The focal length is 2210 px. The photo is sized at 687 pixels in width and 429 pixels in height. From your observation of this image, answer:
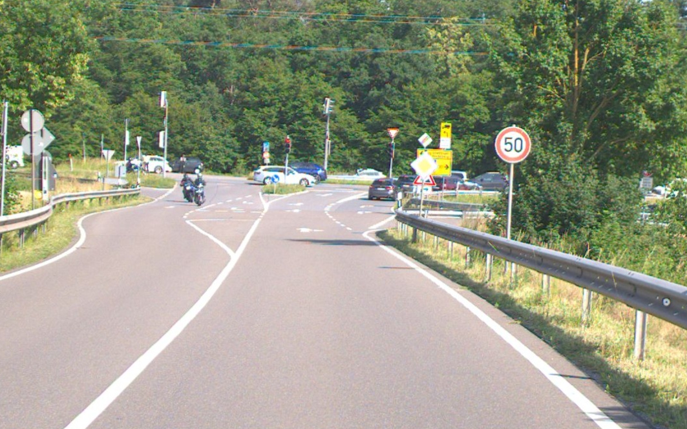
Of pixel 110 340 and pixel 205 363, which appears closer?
pixel 205 363

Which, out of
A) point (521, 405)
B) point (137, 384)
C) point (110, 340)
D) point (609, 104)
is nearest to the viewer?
point (521, 405)

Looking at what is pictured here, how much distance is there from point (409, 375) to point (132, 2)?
1440 inches

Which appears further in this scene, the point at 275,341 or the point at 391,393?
the point at 275,341

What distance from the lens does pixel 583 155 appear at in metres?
48.7

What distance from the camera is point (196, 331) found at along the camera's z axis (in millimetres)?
21654

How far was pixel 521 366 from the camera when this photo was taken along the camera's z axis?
18.2 meters

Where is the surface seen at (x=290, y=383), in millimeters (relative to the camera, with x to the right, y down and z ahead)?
(-390, 1240, 16382)

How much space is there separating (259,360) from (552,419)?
4.76 metres

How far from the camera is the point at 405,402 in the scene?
1505cm

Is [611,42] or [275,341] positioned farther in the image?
[611,42]

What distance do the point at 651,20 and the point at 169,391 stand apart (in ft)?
113

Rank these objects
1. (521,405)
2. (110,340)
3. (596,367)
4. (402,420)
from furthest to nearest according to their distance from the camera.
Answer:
(110,340) → (596,367) → (521,405) → (402,420)

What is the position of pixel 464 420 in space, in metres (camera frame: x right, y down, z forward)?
(0.76, 1.29, 13.96)

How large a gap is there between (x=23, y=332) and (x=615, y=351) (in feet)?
19.0

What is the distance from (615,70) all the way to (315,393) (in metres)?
33.7

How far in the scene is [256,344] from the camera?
1998cm

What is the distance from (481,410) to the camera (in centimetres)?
1458

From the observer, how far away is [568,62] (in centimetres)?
4882

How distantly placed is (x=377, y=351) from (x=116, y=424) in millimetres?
5974

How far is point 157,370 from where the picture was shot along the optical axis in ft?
56.9

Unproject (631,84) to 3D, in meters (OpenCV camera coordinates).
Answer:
(6.28, -2.81, 48.29)

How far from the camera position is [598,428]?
1358 cm
